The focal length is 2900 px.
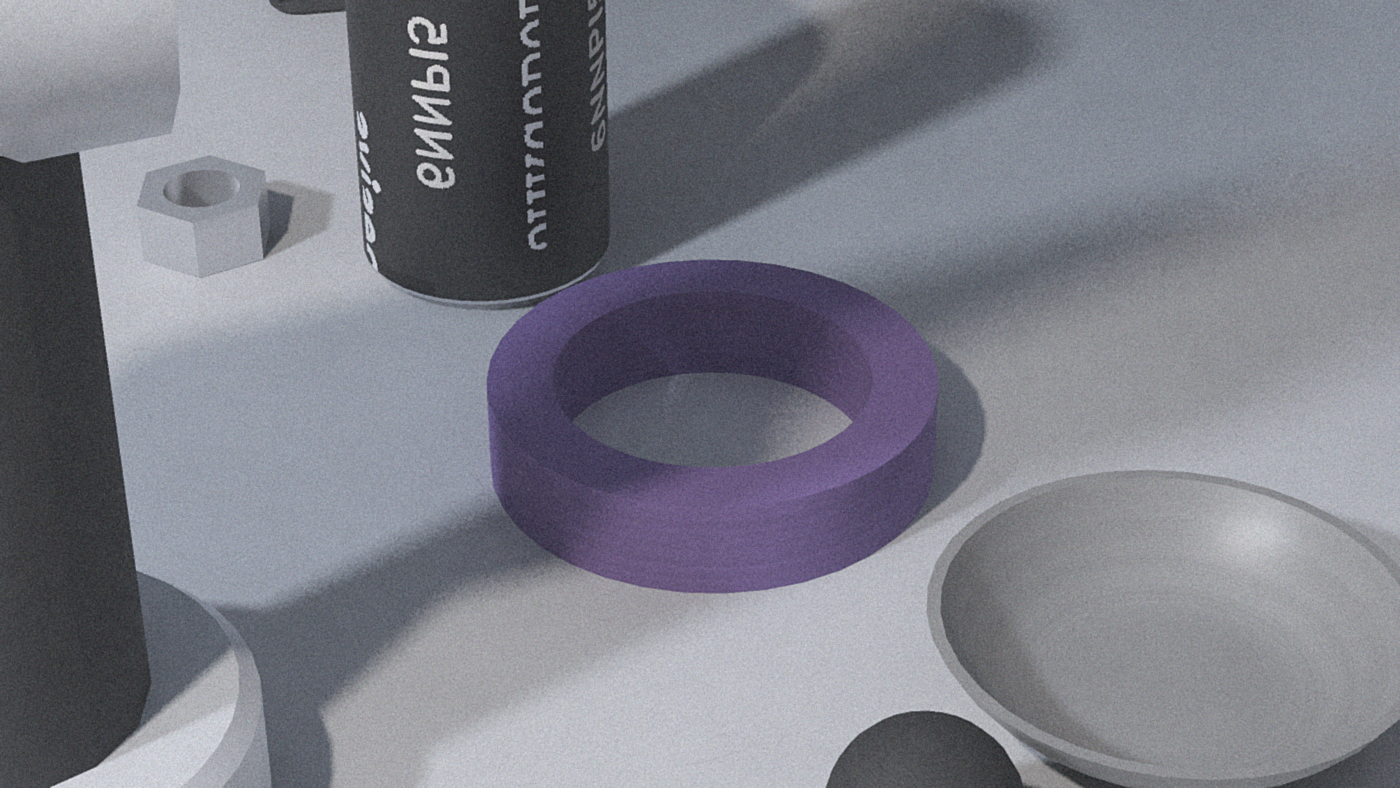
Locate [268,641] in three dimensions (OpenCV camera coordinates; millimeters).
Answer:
(-95, 55, 641)

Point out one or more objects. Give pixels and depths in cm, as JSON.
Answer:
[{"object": "bowl", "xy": [1172, 629], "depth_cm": 63.8}]

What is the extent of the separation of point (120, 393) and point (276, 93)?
162 millimetres

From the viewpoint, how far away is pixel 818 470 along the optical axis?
0.654 meters

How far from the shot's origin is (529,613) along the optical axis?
0.650 m

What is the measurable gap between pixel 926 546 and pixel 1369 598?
4.04 inches

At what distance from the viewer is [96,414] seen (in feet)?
1.719

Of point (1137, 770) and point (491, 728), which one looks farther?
point (491, 728)

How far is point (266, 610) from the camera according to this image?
0.651 metres

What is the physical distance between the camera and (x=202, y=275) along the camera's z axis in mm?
770

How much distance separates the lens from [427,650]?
0.639m

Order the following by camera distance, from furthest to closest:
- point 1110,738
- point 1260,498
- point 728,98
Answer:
point 728,98 > point 1260,498 > point 1110,738

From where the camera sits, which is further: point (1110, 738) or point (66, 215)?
point (1110, 738)

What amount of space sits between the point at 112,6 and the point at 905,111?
1.367 ft

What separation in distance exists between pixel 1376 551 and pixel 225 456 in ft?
0.891

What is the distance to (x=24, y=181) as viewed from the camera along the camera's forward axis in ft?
1.597

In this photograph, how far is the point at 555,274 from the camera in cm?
75.4

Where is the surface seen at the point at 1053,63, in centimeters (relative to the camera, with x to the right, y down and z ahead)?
(10.6, -9.9, 87.3)
